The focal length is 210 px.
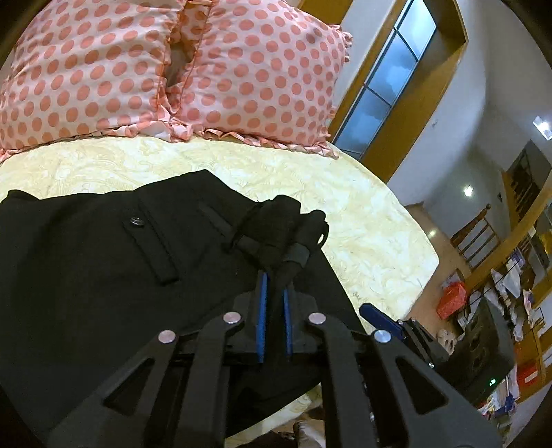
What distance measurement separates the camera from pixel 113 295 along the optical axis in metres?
0.113

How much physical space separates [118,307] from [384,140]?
185.9cm

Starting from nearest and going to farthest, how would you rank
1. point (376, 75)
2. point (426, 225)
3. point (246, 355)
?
point (246, 355)
point (376, 75)
point (426, 225)

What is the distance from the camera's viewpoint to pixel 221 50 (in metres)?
0.301

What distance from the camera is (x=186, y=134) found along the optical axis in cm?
34.6

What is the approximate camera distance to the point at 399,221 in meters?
0.471

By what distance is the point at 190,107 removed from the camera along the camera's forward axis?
1.178ft

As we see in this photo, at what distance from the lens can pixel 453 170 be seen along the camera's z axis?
112.49 inches

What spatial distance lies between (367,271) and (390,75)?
1522 millimetres

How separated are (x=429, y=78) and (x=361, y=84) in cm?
105.2

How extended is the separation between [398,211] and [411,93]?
4.629 feet

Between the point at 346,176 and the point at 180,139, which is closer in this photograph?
the point at 180,139

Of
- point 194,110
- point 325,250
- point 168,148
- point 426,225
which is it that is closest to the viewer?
point 325,250

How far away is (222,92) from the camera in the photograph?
35.3cm

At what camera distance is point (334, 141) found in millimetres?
1380

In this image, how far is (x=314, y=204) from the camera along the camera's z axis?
13.95 inches

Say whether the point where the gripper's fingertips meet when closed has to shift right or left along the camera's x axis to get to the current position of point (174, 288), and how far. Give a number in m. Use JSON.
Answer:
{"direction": "left", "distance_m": 0.077}

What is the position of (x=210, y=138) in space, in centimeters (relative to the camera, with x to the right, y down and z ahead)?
(-13.0, -17.1, 38.5)

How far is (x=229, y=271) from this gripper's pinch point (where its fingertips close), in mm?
52

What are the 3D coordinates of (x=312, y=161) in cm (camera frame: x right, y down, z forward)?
(9.2, -15.6, 50.1)

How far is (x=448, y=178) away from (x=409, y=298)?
422.4cm

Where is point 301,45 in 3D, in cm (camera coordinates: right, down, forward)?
(5.7, -39.5, 34.2)

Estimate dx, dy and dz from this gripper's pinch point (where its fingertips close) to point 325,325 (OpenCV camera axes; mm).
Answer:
(19, 3, -60)

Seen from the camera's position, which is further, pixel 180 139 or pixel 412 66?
pixel 412 66

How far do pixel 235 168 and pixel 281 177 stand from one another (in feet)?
0.282

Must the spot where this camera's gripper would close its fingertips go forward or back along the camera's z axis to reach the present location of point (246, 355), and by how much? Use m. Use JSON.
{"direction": "back", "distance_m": 0.070}
